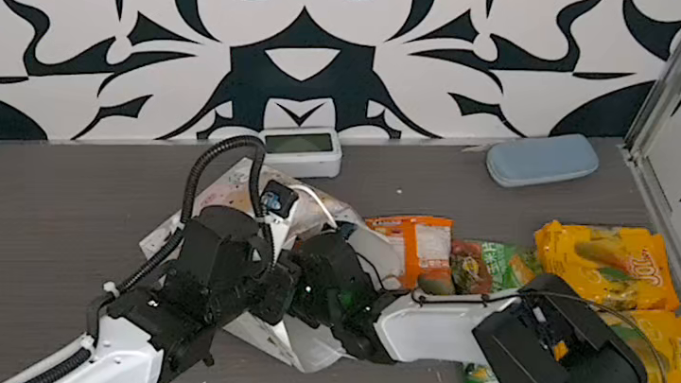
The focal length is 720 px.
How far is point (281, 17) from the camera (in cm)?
109.3
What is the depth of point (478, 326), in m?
0.592
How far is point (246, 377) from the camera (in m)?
0.963
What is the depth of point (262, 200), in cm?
71.3
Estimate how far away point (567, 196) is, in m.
1.191
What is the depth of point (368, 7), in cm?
108.4
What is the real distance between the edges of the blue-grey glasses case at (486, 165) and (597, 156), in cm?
18.6
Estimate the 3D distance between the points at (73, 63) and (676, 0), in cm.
92.8
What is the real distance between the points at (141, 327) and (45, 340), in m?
0.077
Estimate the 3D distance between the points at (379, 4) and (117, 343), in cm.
70.9
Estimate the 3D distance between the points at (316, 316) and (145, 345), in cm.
32.6
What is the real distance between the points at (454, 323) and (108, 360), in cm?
30.6
